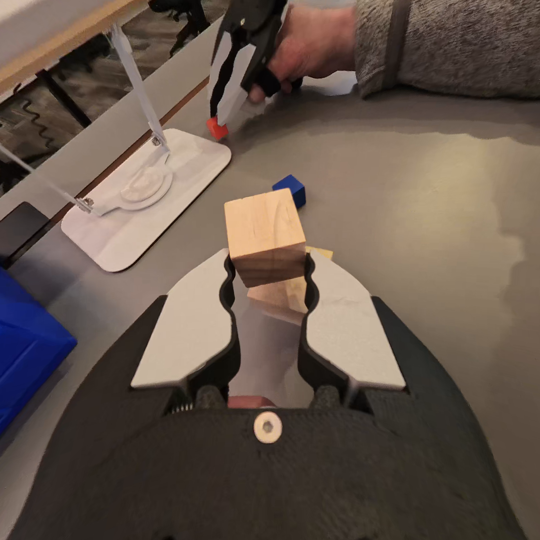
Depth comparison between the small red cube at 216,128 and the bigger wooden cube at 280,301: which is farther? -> the small red cube
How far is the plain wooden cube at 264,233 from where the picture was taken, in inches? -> 4.5 inches
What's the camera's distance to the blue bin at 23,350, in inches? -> 7.1 inches
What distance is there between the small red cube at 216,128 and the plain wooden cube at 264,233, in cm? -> 27.6 centimeters
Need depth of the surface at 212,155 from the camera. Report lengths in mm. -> 319 millimeters
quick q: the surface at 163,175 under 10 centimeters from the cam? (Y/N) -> N
